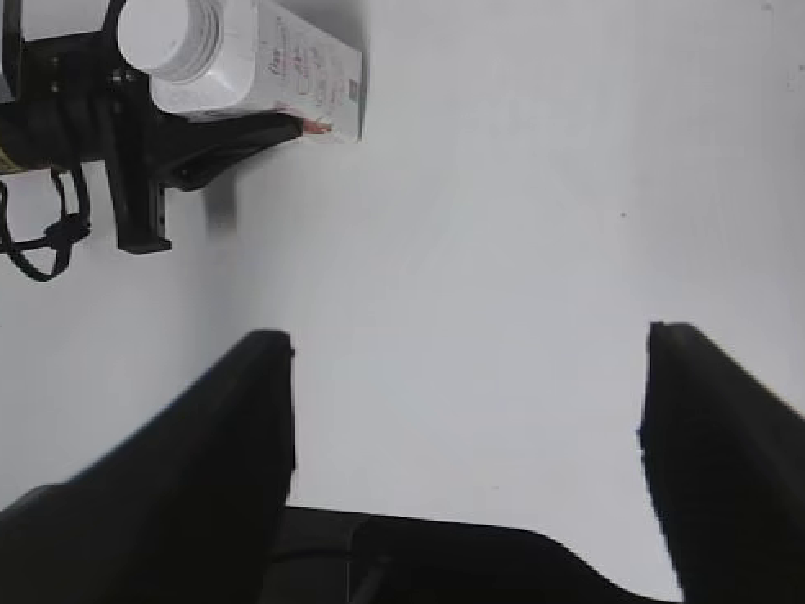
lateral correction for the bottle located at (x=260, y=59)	left: 0.086m
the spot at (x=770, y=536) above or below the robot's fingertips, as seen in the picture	below
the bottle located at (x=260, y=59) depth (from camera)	0.353m
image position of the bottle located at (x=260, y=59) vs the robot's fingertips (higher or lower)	higher
